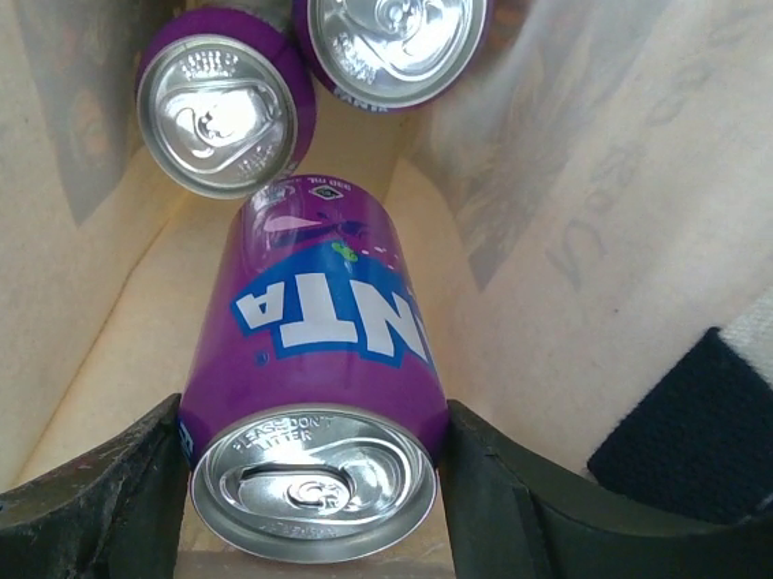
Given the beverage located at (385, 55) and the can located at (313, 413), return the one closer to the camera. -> the can
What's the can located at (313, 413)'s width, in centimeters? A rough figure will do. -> Close to 6 centimeters.
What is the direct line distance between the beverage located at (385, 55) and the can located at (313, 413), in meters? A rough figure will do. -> Straight line: 0.12 meters.
